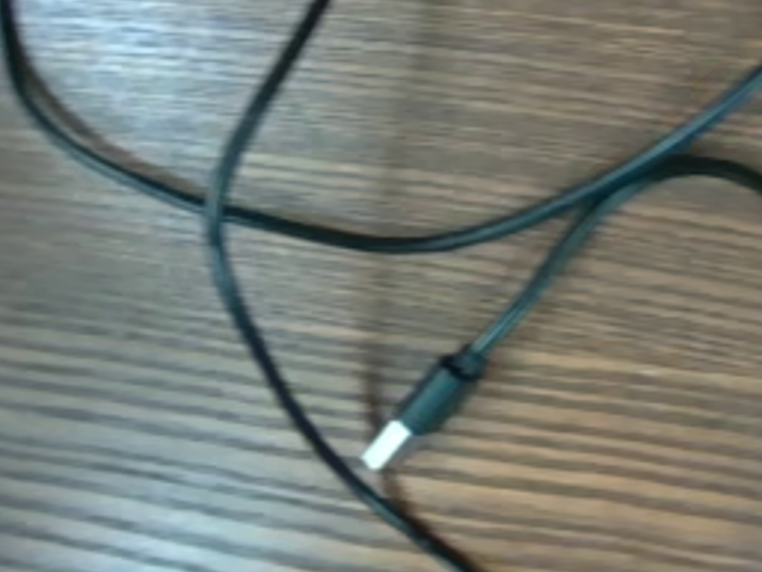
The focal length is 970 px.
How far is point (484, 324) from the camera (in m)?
0.200
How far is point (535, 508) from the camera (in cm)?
20.4
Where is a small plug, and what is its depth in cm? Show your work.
Position in the image: (443, 392)
Edge pixels: (371, 469), (477, 353)
Apparent size = sqrt((477 - 371)^2 + (469 - 353)^2) = 157 px
Real size: about 3.2 cm
Distance from the camera = focal length * real size / apparent size = 970 * 3.2 / 157 = 19.8 cm
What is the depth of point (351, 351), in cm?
20.9
